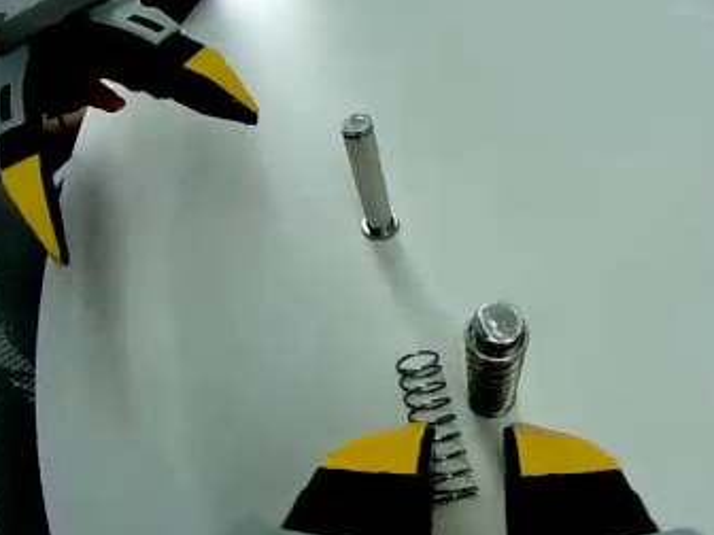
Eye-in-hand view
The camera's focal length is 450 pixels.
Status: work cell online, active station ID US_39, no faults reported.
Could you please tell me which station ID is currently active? The active station ID is US_39.
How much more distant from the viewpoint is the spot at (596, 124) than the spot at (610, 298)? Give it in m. about 0.058 m
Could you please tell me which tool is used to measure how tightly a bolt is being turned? A torque wrench
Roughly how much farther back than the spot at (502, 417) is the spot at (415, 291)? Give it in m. about 0.037 m
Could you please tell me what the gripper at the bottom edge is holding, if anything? Nothing firmly gripped
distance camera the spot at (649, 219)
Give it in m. about 0.169 m
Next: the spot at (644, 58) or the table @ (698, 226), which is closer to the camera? the table @ (698, 226)
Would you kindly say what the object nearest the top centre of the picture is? A metal pin
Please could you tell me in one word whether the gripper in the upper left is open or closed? Open
